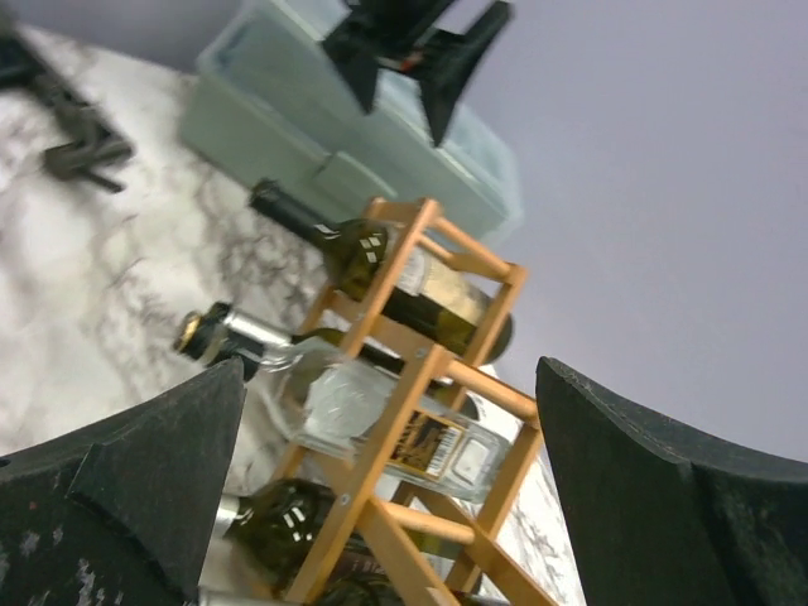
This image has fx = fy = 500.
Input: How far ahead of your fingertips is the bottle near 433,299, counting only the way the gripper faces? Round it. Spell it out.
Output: nine inches
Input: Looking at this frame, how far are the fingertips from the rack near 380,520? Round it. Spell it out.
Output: seven inches
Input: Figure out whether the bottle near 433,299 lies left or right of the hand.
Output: right
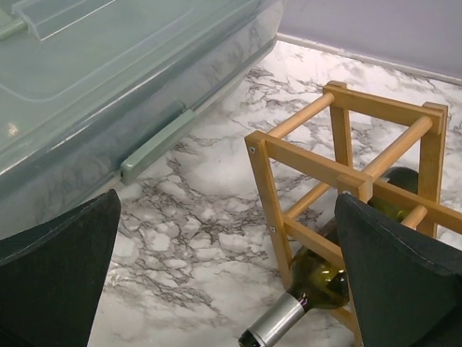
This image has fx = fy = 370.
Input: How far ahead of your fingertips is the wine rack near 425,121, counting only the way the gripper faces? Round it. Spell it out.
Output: six inches
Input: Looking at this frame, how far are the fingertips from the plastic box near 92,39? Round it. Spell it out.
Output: eight inches
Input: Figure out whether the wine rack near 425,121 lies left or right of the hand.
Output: right
